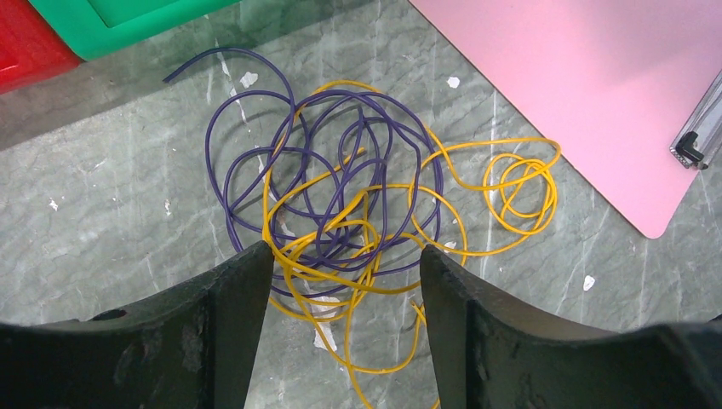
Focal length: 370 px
- Tell me the distance from the camera to point (623,52). Give it in cm.
- 23.7 centimeters
- Can you tell me which is farther away, point (420,115) or point (148,60)?
- point (420,115)
- Next, the distance between point (144,112) and point (420,115). Give it in cm.
- 14.0 centimeters
